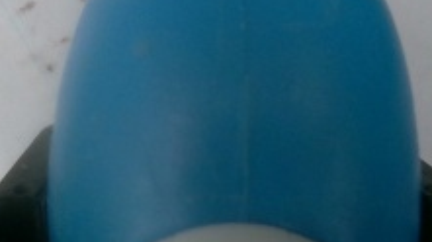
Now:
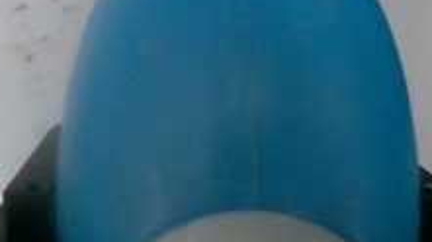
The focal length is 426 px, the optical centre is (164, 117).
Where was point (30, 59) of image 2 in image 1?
[49, 67]
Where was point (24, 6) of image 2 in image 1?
[31, 4]
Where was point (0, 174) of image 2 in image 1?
hidden
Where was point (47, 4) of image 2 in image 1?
out of view
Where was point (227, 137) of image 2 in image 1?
moved
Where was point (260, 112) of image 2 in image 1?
moved
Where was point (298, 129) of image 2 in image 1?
moved
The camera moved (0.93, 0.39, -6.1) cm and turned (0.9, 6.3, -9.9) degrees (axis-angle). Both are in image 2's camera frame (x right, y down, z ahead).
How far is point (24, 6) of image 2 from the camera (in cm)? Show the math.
Same point in image 1: (31, 4)
Lens distortion: small
Without the rotation = (31, 4) rotated by (-0.9, -6.3, 9.9) degrees = (1, -19)
Disparity in y = -19 − 6 = -25 px
Pixels from centre = -19 − 117 = -136 px
Depth = (focal length × move down − pixels from centre × move ahead) / disparity = (426 × 0.39 − (-136) × (-6.1)) / (-25) = (166.14 − 829.6) / (-25) = -663.46 / (-25) = 26.5 cm
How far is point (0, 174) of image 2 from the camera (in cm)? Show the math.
Same point in image 1: hidden, so can't triangulate
Depth by eye ≈ 29.8 cm
